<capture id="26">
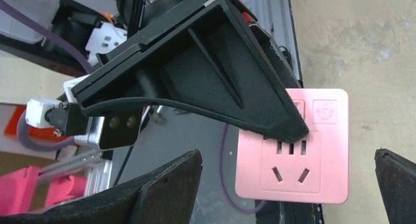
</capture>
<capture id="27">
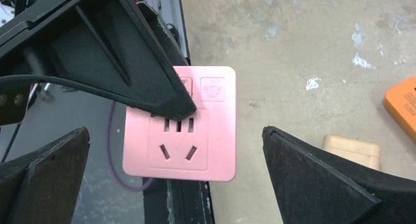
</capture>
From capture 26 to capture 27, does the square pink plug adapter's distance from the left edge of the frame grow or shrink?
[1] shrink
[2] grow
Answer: [1] shrink
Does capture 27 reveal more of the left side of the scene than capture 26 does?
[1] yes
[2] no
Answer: [2] no
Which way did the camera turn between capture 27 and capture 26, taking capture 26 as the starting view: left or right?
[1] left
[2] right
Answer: [2] right
